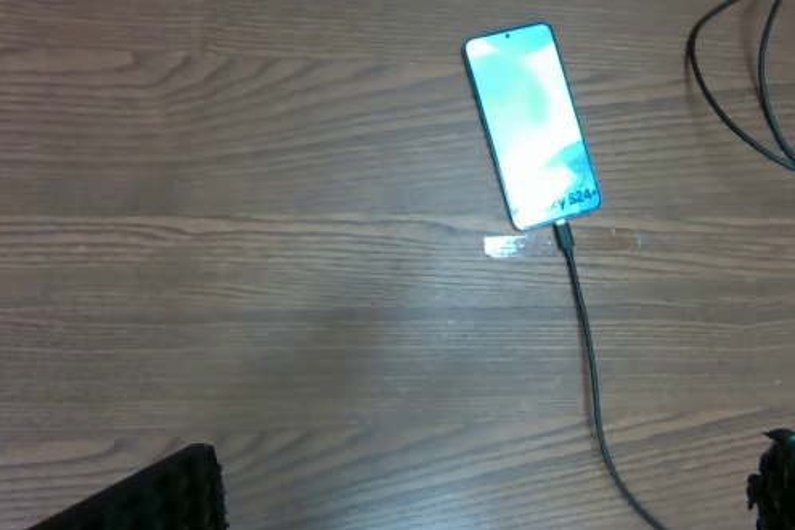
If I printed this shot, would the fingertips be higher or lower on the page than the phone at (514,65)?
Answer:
lower
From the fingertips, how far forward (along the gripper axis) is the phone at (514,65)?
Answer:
37.9 centimeters
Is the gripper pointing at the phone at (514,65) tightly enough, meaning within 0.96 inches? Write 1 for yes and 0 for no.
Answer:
0
